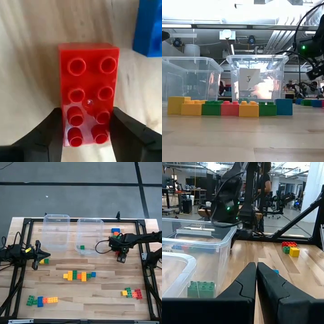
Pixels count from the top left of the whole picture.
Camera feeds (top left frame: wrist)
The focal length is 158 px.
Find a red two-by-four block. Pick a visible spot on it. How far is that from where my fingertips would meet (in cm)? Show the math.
Where the fingertips would meet: pixel (87, 113), depth ≈ 10.9 cm
Red two-by-four block: pixel (88, 82), depth ≈ 8.6 cm
Forward = object depth − fingertip depth = 8.6 − 10.9 = -2.3 cm
Right of the fingertips ≈ -0.2 cm
Down from the fingertips ≈ -2.1 cm
Total distance = √(forward² + right² + down²) = √((-2.3)² + (-0.2)² + (-2.1)²) = 3.1 cm
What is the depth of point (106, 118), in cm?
9.6
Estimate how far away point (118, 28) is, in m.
0.105
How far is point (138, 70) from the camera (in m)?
0.120
